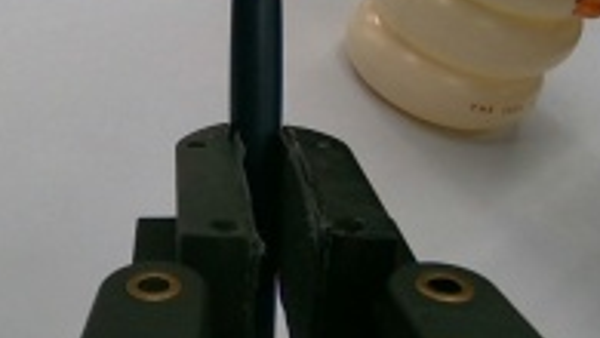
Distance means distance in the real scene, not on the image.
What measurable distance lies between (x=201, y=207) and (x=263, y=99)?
19 mm

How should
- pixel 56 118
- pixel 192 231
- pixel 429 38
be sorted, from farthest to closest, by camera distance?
pixel 429 38, pixel 56 118, pixel 192 231

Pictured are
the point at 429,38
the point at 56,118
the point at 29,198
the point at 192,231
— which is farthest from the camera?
the point at 429,38

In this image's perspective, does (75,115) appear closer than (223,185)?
No

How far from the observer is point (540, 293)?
0.938ft

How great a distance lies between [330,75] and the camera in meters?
0.35

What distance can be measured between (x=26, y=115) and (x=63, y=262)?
0.08m

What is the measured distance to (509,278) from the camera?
0.29m

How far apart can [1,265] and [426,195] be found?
0.599ft

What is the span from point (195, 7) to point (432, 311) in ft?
1.03

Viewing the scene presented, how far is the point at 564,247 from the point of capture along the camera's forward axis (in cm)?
31.2

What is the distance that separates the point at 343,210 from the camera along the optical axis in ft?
0.26

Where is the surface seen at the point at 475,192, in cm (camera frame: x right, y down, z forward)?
(7.7, 1.1, 31.9)

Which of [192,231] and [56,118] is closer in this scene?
[192,231]

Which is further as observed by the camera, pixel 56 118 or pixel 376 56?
pixel 376 56

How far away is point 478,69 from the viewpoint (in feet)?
1.05

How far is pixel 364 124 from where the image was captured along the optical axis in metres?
0.33

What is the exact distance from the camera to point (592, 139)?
0.39 meters

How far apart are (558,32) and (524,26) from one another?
1.8 centimetres

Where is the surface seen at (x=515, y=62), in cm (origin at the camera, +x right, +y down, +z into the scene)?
(9.3, -4.7, 31.6)

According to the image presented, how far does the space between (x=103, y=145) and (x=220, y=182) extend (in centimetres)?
19.3

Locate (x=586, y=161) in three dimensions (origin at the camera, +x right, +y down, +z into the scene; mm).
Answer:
(143, -4, 369)

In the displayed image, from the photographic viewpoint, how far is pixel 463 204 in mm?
310
